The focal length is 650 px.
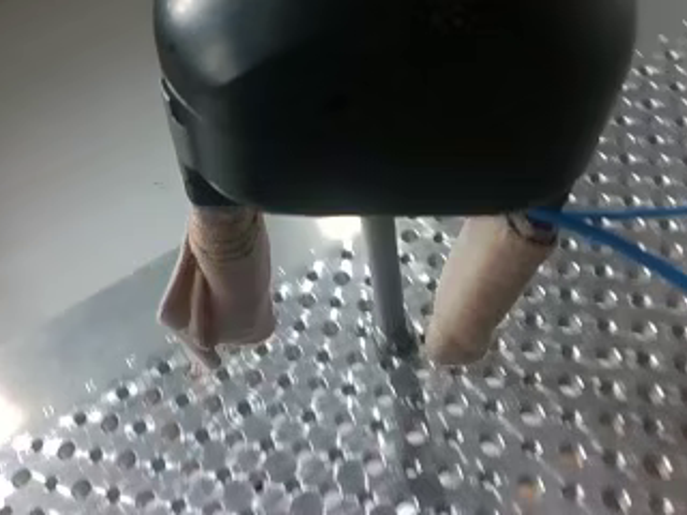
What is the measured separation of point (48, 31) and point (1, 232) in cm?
79.7

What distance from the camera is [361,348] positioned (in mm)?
278

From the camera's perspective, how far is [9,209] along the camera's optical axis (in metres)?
1.41

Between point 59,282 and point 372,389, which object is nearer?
point 372,389

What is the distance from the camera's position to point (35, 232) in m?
1.36

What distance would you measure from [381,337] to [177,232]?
1093 mm

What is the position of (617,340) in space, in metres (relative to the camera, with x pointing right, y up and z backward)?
(0.110, -0.033, -0.266)

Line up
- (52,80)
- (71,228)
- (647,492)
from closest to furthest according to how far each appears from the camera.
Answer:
(647,492) → (71,228) → (52,80)

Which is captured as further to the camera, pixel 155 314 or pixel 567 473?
pixel 155 314

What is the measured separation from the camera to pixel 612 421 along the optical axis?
24.4 centimetres

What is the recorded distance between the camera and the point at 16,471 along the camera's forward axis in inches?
10.35

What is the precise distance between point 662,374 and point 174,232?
1.15 metres

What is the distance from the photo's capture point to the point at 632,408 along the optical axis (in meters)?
0.25

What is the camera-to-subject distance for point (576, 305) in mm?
278

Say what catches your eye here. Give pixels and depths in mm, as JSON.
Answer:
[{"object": "thin upright post", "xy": [389, 286], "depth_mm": 247}]

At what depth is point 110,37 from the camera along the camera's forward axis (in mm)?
1806

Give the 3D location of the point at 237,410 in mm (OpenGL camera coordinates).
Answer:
(-44, -64, -267)

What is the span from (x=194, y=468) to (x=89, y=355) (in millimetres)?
81
